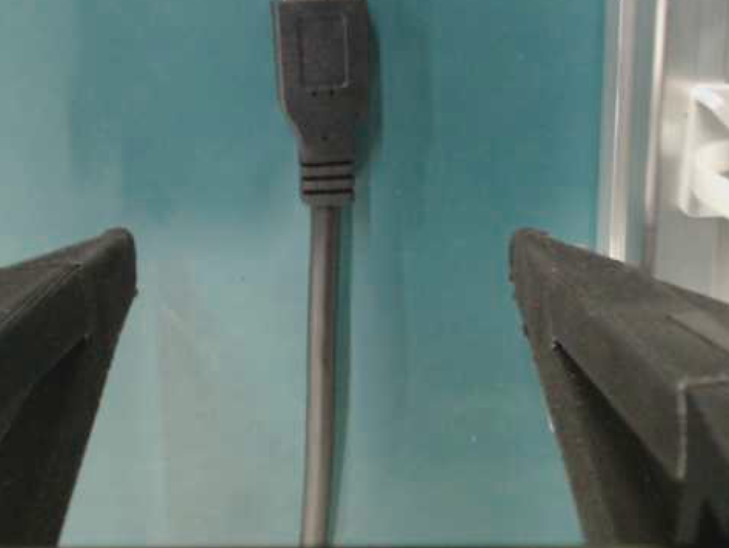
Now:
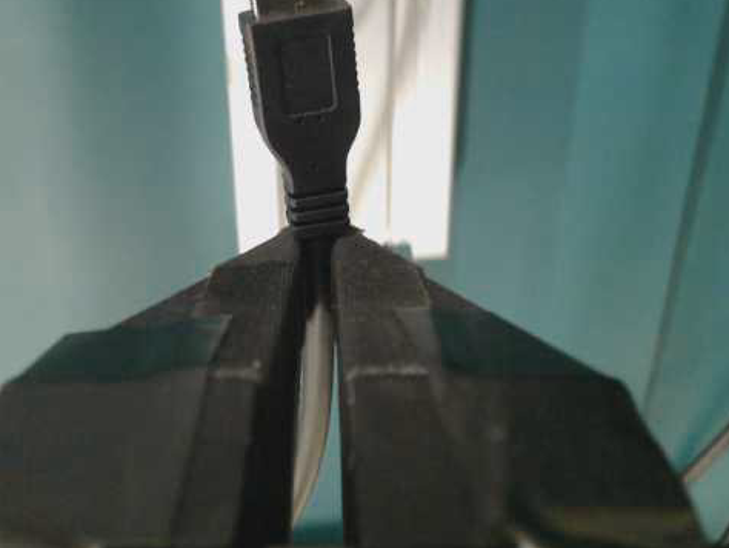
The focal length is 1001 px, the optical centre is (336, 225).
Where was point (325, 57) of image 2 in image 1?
moved
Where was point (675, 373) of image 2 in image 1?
out of view
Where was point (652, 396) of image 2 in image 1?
out of view
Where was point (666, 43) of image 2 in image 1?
out of view
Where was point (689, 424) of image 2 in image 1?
out of view
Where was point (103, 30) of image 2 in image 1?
out of view
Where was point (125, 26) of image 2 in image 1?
out of view
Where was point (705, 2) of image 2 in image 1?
out of view
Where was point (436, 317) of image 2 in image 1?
on the gripper
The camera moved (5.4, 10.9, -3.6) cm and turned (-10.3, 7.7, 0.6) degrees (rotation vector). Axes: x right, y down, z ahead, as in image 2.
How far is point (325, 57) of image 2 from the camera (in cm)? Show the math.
Same point in image 1: it moved, so can't triangulate
Estimated depth ≈ 14.9 cm
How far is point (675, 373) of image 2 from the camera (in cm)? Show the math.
Same point in image 1: out of view, so can't triangulate
Estimated depth ≈ 35.4 cm
